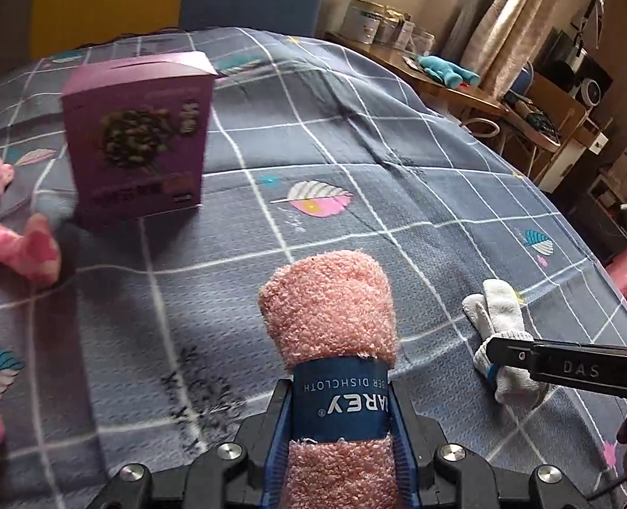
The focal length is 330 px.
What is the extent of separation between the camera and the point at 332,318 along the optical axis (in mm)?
109

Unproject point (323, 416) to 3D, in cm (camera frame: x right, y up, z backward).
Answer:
(0.2, -4.9, -9.1)

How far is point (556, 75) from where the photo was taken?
1.52 meters

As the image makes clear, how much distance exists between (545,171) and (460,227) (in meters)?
1.87

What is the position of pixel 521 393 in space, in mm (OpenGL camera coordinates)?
(138, -89, -172)

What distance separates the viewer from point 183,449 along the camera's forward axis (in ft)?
0.44

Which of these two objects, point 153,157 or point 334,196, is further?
point 334,196

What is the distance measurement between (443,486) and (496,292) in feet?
0.72

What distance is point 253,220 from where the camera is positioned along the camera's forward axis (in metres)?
0.27

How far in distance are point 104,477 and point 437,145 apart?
1.752ft

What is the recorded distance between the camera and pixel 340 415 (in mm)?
90

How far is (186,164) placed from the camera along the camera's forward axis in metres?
0.22

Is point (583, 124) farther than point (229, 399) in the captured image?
Yes

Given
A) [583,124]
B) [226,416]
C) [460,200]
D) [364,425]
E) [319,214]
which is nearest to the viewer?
[364,425]

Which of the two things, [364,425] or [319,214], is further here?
[319,214]

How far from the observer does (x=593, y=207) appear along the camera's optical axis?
176.3cm

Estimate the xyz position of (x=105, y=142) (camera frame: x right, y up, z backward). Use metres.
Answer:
(-0.134, 0.077, -0.173)

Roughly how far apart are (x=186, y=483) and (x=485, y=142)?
1.87 meters

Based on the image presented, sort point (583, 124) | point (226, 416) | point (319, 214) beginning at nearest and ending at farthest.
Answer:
1. point (226, 416)
2. point (319, 214)
3. point (583, 124)

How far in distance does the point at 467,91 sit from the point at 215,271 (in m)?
1.02

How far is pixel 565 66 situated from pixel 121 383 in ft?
8.68

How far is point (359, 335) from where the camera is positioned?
0.10 metres

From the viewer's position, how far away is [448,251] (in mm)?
300
